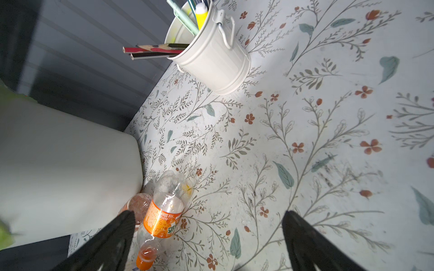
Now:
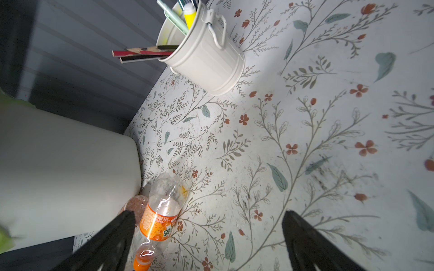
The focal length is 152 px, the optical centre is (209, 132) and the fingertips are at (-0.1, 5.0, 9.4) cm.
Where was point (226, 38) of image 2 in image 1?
[234, 38]
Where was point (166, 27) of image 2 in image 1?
[174, 26]
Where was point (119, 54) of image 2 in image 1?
[130, 51]
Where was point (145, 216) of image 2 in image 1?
[150, 213]
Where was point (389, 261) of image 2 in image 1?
[393, 253]
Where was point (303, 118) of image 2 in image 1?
[309, 118]
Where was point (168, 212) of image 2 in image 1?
[172, 209]
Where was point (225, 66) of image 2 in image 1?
[232, 66]
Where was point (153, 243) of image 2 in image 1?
[157, 240]
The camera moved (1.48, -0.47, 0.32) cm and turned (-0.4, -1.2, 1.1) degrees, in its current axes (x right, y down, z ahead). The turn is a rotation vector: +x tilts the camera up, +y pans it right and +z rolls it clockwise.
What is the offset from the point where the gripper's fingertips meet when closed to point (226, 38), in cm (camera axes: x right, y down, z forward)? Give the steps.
Match in image 1: (234, 38)
Lens distortion: small
Without the rotation = (234, 38) rotated by (0.4, 1.2, -1.1) degrees = (236, 36)
Shift in x = 236 − 226 = 10 px
Pixels from centre = 236 − 209 = 27 px
Depth = (focal length × move right − pixels from centre × move ahead) / shift = (152 × 1.48 − 27 × 0.32) / 10 = (224.96 − 8.64) / 10 = 216.32 / 10 = 21.6 cm
Right of the camera ≈ 2.4 cm
Down from the camera ≈ -12.6 cm
From the fingertips = (right, down, depth) − fingertips = (2.4, -12.6, 21.6) − (-0.1, 5.0, 9.4) = (2.5, -17.6, 12.2) cm
Would closing now pinch that exact spot? no
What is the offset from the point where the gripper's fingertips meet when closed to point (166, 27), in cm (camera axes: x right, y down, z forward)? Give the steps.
Match in image 1: (174, 26)
Lens distortion: small
Without the rotation = (174, 26) rotated by (0.4, 1.2, -1.1) degrees = (175, 26)
Shift in x = 175 − 166 = 9 px, too small to triangulate
Depth by eye ≈ 24.2 cm
Right of the camera ≈ -6.8 cm
Down from the camera ≈ -15.6 cm
From the fingertips = (right, down, depth) − fingertips = (-6.8, -15.6, 24.2) − (-0.1, 5.0, 9.4) = (-6.7, -20.6, 14.8) cm
Would closing now pinch that exact spot? no
